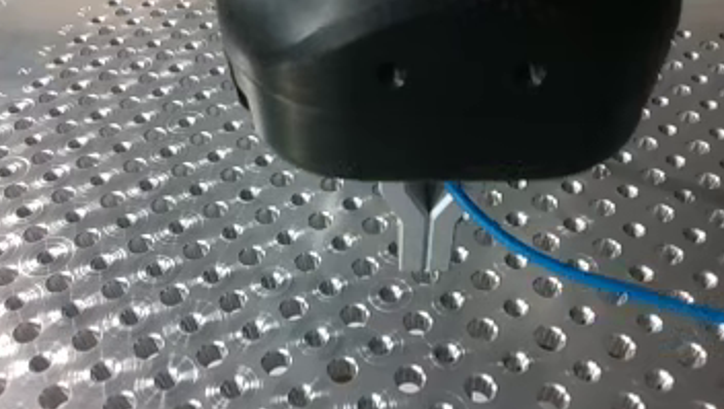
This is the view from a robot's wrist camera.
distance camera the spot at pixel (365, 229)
That's 0.226 m.

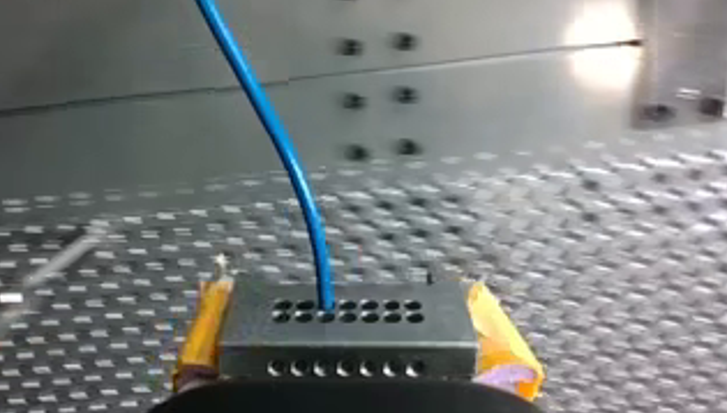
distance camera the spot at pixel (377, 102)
That's 0.400 m.

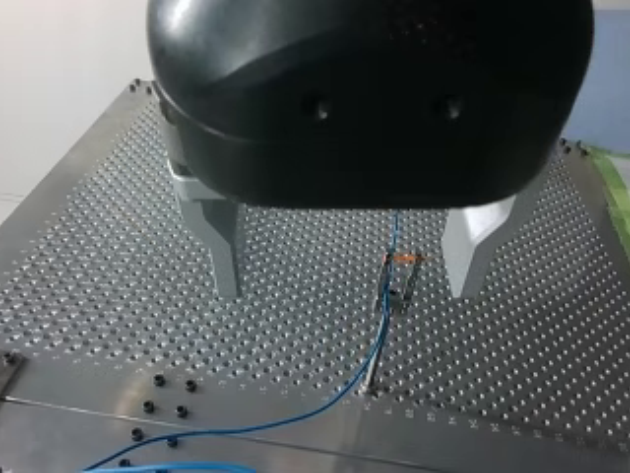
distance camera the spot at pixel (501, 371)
That's 0.617 m.

